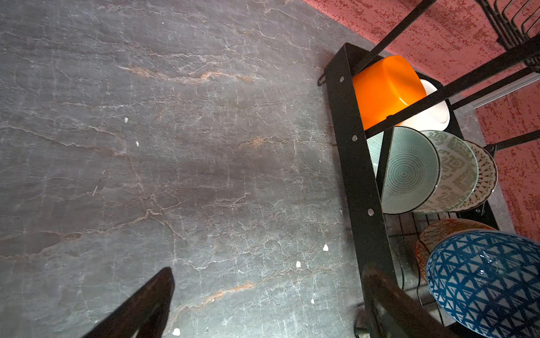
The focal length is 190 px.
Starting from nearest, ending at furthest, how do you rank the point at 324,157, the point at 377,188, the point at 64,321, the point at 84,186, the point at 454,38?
the point at 64,321, the point at 84,186, the point at 377,188, the point at 324,157, the point at 454,38

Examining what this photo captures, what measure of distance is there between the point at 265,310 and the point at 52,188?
0.783ft

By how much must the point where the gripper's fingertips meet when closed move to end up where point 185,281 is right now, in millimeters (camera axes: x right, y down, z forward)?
(-82, 57, 98)

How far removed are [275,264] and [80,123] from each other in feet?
0.842

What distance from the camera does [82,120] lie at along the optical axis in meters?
0.198

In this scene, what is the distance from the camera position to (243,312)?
0.668 feet

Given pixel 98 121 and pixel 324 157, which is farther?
pixel 324 157

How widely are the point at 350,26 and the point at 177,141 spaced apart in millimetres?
511

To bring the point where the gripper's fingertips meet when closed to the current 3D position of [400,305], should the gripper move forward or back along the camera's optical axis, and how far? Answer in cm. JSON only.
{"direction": "back", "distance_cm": 2.5}

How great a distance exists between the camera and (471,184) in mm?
246

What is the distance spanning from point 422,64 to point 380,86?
1.495ft

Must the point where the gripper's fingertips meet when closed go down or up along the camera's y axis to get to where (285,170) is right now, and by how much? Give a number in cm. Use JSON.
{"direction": "up", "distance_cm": 4.7}

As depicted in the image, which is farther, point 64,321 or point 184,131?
point 184,131

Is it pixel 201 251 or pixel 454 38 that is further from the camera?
pixel 454 38

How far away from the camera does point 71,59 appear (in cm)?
21.1

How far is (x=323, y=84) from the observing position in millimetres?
363

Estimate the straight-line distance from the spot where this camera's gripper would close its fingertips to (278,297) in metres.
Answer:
0.157

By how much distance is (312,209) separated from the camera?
27.4 centimetres

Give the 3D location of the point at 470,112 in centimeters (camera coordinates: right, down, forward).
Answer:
(63.8, -16.3, 59.8)

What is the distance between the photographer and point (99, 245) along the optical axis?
0.175 meters

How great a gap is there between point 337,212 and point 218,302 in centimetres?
19.5

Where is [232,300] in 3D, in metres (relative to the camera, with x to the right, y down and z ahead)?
(-0.038, 0.132, 0.203)

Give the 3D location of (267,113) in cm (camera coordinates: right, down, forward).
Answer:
(-0.1, -7.8, 29.2)

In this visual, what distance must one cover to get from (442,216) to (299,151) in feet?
0.994

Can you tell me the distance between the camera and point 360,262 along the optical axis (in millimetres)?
242

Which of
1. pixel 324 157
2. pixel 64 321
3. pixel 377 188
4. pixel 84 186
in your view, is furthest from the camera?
pixel 324 157

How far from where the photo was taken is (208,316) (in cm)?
19.1
